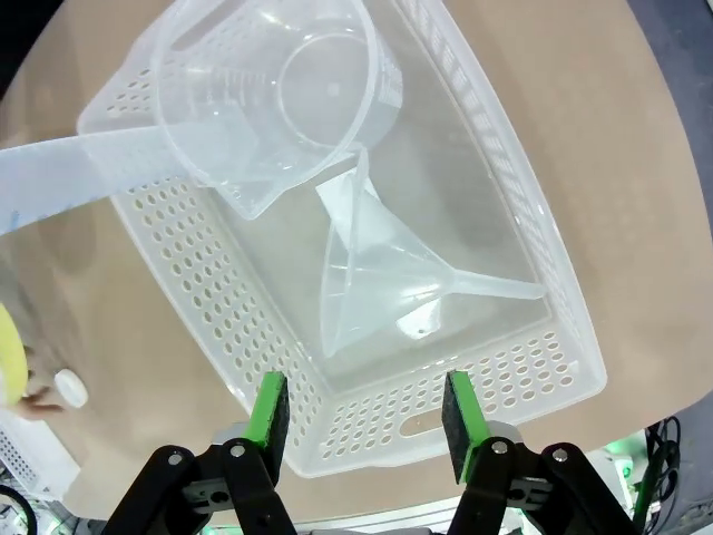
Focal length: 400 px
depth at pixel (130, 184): 18.2 cm
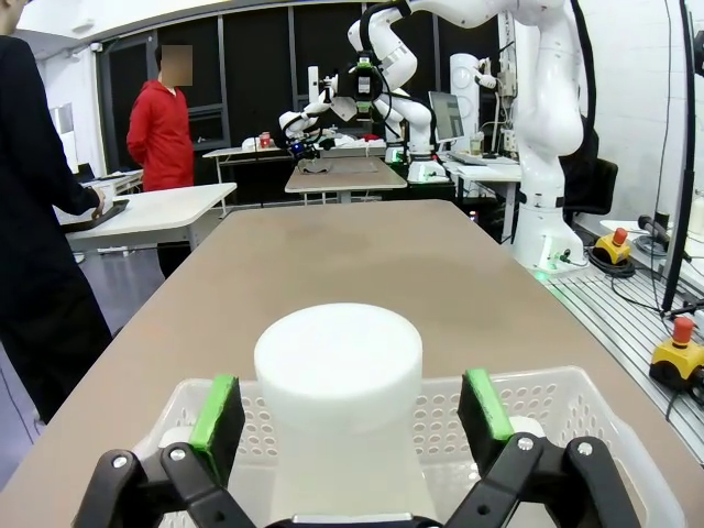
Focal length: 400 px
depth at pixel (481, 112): 481.6 cm
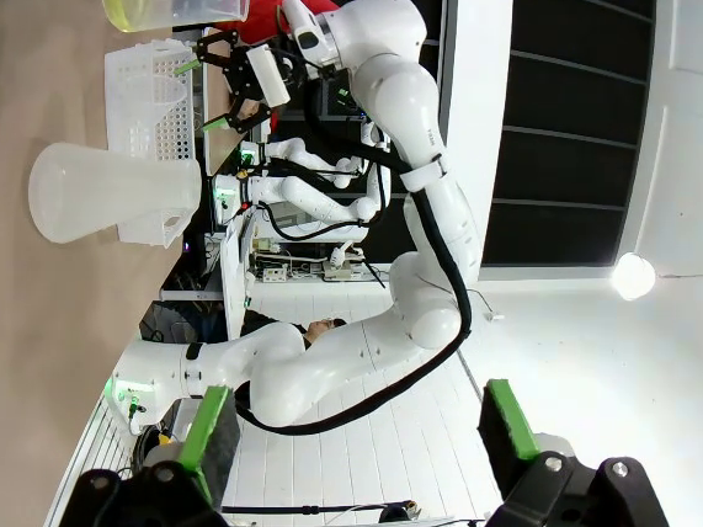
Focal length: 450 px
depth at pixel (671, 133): 406.5 cm
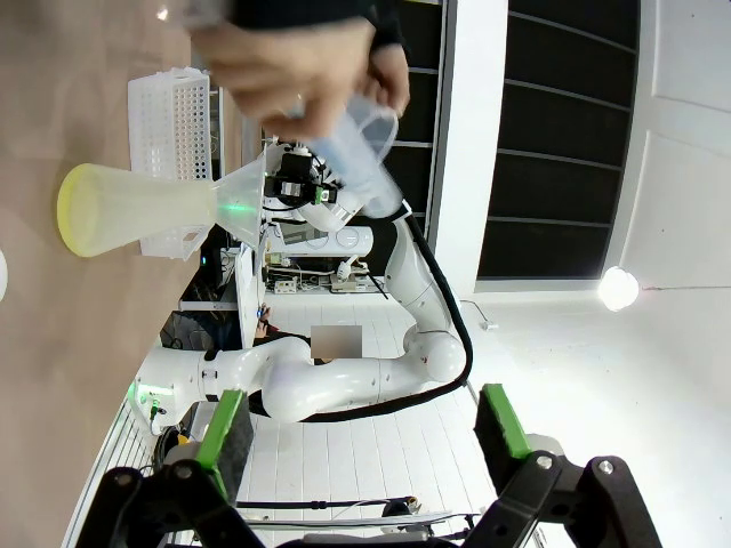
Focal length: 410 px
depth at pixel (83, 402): 37.5 cm
